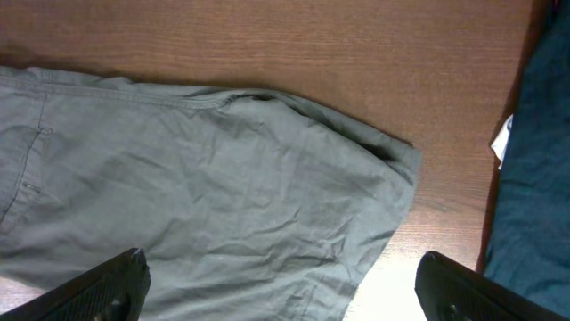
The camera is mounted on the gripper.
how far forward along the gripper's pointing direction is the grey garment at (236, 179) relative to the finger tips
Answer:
24.2 centimeters
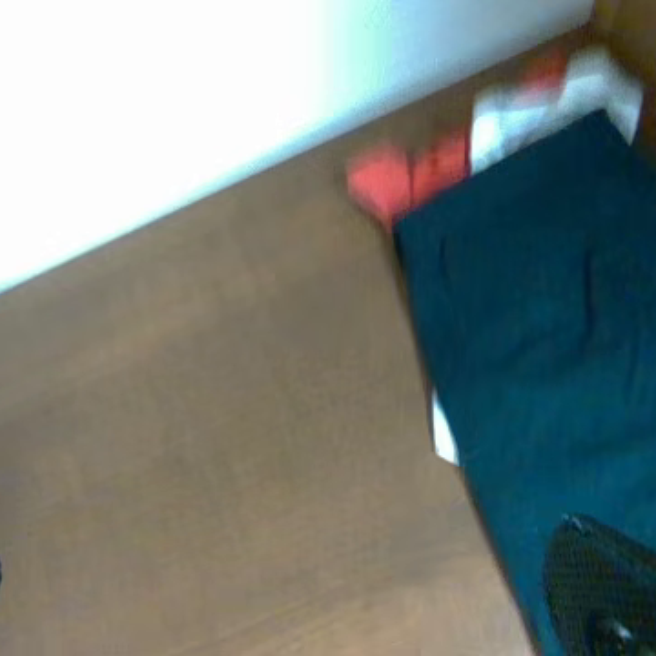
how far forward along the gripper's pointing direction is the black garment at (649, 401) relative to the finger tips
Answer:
30.3 centimeters
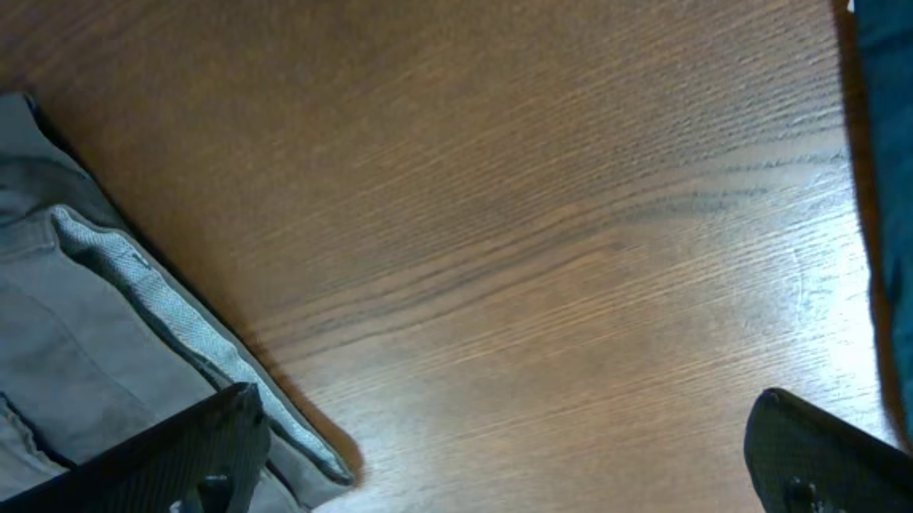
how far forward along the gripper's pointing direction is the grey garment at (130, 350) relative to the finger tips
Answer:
15.7 centimeters
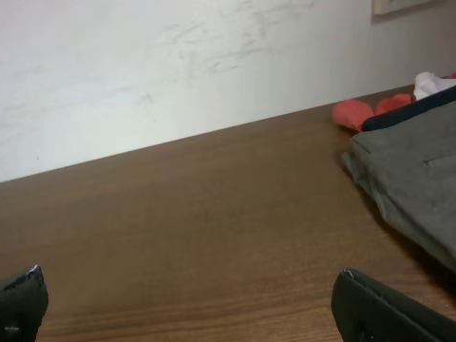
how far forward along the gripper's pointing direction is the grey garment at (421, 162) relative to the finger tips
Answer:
22.9 centimeters
